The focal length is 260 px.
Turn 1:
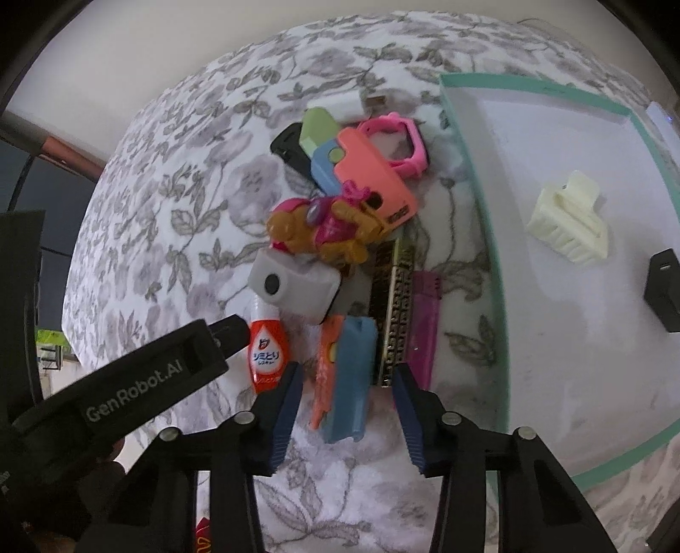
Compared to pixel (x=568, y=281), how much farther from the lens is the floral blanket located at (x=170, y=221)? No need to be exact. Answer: About 118 mm
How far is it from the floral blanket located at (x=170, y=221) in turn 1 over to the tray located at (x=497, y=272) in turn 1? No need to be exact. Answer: About 307 mm
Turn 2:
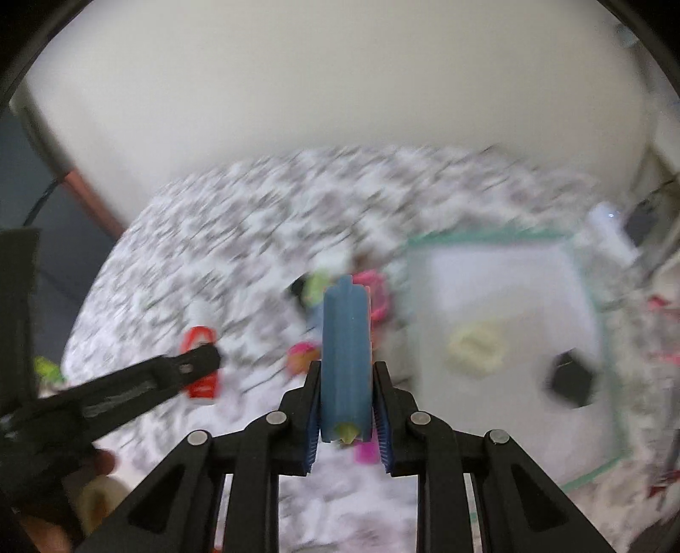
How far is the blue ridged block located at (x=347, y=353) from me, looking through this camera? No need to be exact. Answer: About 102 mm
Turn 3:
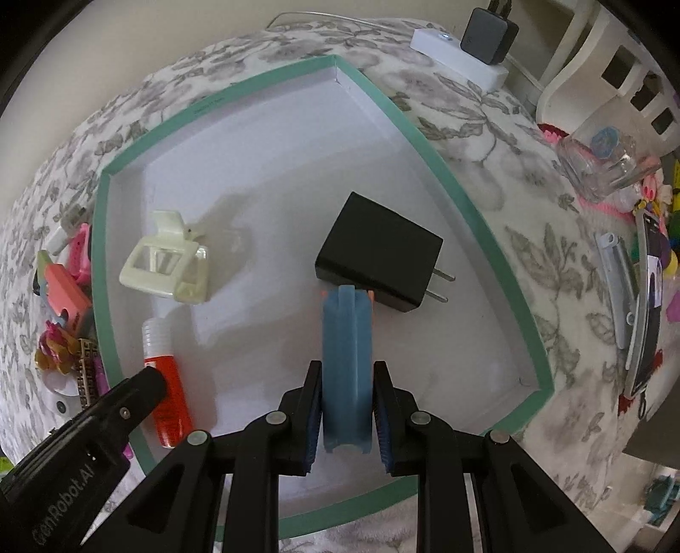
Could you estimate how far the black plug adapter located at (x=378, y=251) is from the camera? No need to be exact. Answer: About 115 mm
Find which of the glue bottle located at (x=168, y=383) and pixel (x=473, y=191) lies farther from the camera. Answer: Pixel (x=473, y=191)
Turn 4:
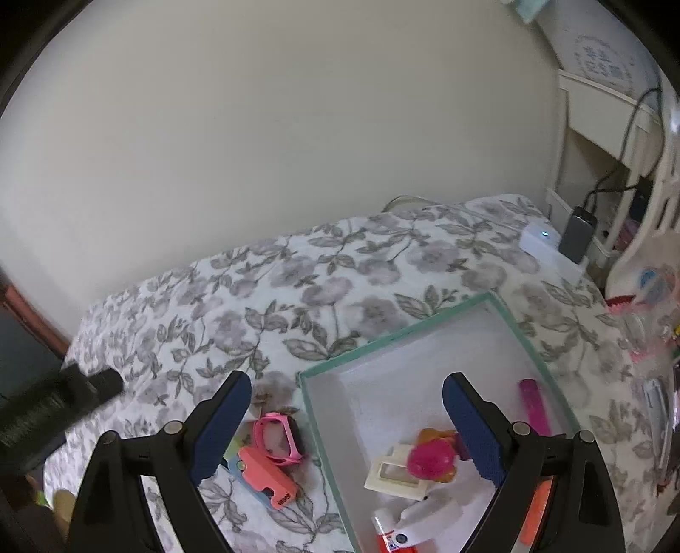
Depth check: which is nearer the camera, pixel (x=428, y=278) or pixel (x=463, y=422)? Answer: Pixel (x=463, y=422)
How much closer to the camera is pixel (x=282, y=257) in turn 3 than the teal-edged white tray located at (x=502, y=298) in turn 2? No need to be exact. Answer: 111 mm
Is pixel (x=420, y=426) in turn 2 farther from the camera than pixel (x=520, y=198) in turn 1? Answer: No
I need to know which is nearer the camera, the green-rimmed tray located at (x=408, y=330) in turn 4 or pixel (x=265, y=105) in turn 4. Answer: The green-rimmed tray located at (x=408, y=330) in turn 4
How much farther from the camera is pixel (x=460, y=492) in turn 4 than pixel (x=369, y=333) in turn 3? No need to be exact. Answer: 76 mm
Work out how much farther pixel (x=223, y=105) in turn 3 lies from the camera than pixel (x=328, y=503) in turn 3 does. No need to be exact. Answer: About 37 mm
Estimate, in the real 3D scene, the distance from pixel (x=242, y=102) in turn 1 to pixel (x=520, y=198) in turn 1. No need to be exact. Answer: About 306 mm
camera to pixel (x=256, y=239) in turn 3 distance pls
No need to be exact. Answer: About 146 mm
